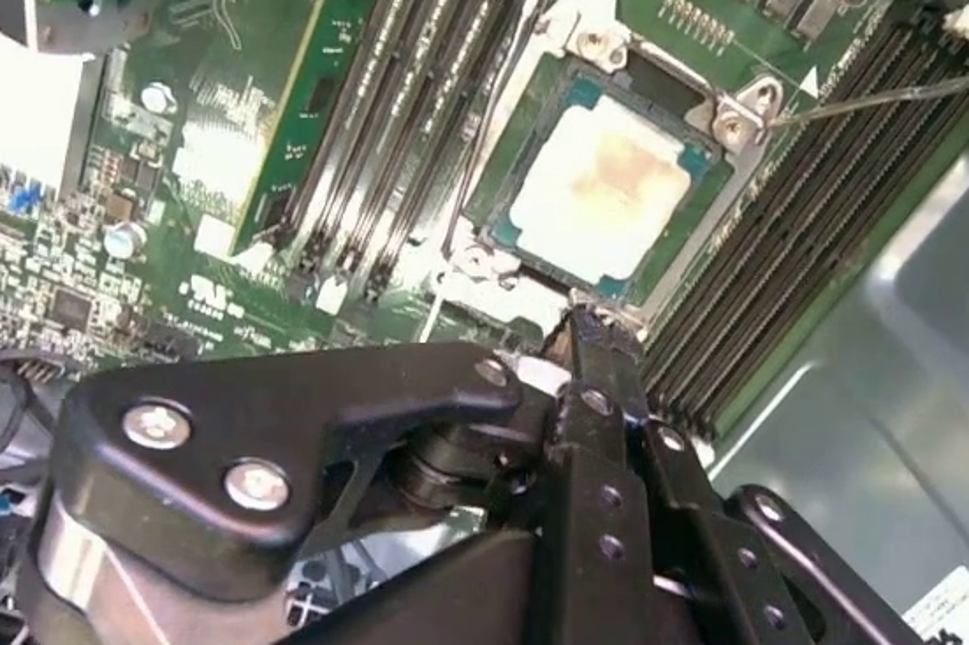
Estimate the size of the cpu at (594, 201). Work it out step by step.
Real size: about 4.8 cm
Endpoints: (555, 265), (644, 120)
Size in pixels = sqrt((644 - 555)^2 + (265 - 120)^2) = 170 px
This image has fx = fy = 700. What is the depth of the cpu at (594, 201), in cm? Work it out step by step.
Distance from the camera = focal length * real size / size in pixels = 700 * 4.8 / 170 = 19.8 cm
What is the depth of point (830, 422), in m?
0.217
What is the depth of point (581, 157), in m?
0.197
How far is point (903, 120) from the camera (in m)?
0.199
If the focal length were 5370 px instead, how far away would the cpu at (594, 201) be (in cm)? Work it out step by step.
Distance from the camera = focal length * real size / size in pixels = 5370 * 4.8 / 170 = 151.6 cm
